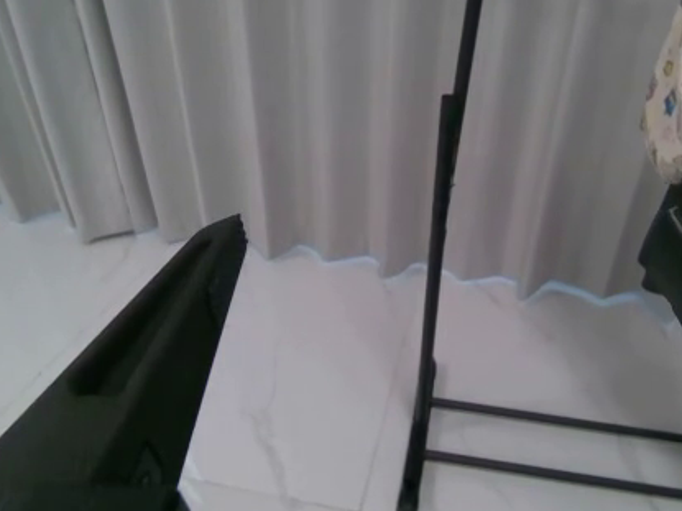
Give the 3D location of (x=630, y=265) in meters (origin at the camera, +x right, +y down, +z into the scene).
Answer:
(0.834, 0.031, 1.449)

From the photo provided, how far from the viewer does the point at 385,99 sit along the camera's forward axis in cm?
136.7

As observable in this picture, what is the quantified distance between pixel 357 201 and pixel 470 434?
2.436 feet

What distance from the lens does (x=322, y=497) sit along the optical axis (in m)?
1.071

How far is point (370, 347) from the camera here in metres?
1.411

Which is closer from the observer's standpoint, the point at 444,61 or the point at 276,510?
the point at 276,510

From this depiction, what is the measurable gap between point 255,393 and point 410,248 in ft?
2.087

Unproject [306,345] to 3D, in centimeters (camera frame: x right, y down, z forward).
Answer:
(-8.3, 23.7, 141.6)

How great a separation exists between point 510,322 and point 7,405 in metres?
1.238

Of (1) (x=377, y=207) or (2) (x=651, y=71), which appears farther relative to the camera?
(1) (x=377, y=207)

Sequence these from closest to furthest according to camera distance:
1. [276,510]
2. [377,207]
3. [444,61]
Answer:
[276,510]
[444,61]
[377,207]

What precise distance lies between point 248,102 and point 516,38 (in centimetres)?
70.5

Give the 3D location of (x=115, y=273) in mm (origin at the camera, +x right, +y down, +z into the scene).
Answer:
(-654, 54, 1661)

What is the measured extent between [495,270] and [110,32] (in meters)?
1.239

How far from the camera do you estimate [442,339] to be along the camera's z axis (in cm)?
142.3

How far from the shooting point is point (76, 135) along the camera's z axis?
161.8 centimetres

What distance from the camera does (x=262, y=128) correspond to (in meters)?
1.488

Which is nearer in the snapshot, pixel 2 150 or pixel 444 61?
pixel 444 61

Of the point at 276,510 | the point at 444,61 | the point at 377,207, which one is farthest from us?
the point at 377,207

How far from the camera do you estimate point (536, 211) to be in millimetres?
1444

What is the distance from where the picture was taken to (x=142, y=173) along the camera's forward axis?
66.19 inches

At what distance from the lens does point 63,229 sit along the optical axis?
1.831 m

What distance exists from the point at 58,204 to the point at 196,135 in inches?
25.77
